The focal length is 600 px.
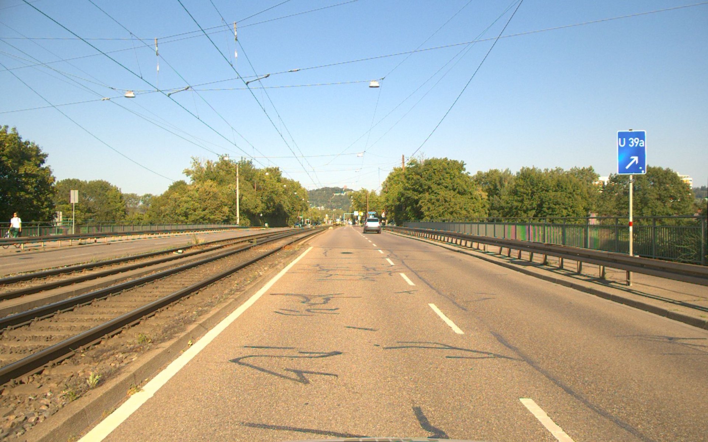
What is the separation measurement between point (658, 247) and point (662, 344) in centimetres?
1203

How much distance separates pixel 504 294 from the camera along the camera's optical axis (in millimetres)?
12300

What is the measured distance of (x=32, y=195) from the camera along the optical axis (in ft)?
134

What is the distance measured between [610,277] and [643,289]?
87.1 inches

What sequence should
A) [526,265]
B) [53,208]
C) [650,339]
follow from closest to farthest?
1. [650,339]
2. [526,265]
3. [53,208]

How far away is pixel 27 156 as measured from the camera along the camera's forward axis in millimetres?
40773

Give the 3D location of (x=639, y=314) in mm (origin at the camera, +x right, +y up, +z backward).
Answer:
(4592, -1516, -9766)

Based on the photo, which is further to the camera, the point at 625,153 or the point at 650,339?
the point at 625,153

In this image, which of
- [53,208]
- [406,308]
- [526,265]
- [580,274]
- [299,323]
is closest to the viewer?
[299,323]

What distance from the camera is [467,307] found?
10.7 meters

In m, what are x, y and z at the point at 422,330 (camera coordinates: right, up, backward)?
(0.88, -1.51, -8.31)

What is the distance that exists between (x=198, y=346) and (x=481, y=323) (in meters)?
4.17

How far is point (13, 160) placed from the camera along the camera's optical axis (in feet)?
129

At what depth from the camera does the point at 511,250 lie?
22.3 m

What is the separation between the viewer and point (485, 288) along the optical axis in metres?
13.5

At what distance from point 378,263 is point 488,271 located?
4140 millimetres

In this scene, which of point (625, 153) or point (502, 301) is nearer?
point (502, 301)

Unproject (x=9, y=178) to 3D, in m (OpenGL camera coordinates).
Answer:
(-26.05, 2.73, -44.28)

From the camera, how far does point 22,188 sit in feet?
129

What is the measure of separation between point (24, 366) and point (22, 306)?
12.3ft

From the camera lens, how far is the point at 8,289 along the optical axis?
12.8m

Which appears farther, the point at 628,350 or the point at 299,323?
the point at 299,323

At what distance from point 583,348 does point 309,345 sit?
3.34 meters
